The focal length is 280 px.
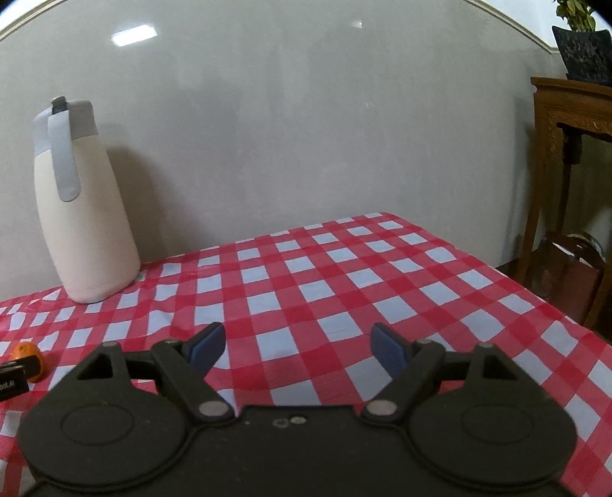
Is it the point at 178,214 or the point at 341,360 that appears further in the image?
the point at 178,214

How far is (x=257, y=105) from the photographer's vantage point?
394 millimetres

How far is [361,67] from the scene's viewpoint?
1.339 ft

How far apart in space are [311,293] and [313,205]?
0.24 metres

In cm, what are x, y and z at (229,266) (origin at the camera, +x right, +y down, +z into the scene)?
(-8.8, 0.9, 35.9)

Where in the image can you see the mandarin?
(26, 348)

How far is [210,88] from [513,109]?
2.492 ft

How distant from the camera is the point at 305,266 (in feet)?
1.11

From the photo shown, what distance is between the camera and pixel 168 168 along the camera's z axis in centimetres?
39.2

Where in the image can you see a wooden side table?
(570,161)

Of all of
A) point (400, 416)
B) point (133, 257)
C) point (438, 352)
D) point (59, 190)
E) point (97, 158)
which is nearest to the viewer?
point (400, 416)

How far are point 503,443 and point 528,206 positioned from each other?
97.3cm

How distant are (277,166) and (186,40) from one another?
0.26 metres

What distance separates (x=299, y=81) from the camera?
394 mm

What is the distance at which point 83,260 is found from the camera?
27.9 cm

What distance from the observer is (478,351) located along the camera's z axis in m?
0.08

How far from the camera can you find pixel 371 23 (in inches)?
14.72

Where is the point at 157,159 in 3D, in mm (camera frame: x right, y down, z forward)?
(-216, -152, 381)

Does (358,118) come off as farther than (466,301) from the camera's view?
Yes
